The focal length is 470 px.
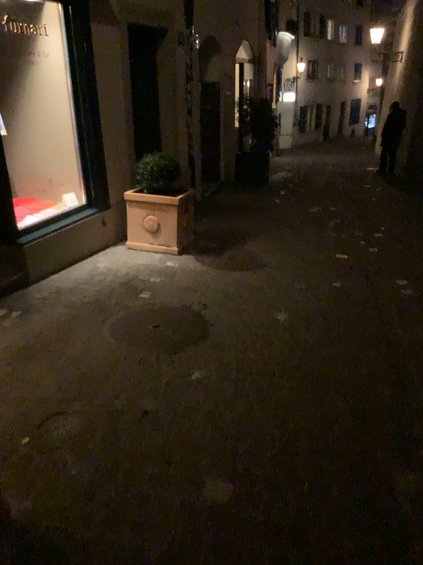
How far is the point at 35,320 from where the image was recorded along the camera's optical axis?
10.3ft

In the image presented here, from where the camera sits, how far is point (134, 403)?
2293 millimetres

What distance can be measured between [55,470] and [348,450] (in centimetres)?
122

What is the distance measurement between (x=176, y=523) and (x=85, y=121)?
3.63 metres

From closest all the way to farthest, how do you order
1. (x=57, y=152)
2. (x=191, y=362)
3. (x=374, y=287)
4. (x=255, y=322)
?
(x=191, y=362) → (x=255, y=322) → (x=374, y=287) → (x=57, y=152)

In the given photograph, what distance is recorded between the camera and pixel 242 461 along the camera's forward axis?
1.94m

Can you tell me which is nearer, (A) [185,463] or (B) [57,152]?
(A) [185,463]

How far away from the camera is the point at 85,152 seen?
4.38 metres

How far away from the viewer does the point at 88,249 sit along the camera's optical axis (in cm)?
445

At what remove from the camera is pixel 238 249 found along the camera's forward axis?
15.4ft

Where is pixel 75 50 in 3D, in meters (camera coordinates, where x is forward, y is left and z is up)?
(4.09, 1.18, 1.96)

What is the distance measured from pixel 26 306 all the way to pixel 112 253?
128 cm

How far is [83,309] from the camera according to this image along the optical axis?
3305mm

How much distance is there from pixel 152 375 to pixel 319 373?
0.91 metres

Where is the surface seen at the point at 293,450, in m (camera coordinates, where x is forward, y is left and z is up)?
(2.01, -0.35, -0.74)

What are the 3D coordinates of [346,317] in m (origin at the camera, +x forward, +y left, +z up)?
(3.25, -0.93, -0.29)

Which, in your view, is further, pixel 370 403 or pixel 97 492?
pixel 370 403

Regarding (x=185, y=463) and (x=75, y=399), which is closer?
(x=185, y=463)

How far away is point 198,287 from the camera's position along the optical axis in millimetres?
3744

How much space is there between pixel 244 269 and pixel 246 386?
1805 millimetres

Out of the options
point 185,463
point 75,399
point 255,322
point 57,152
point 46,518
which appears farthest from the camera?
point 57,152

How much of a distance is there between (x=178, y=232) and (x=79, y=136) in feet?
4.16

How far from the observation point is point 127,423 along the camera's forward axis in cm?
215
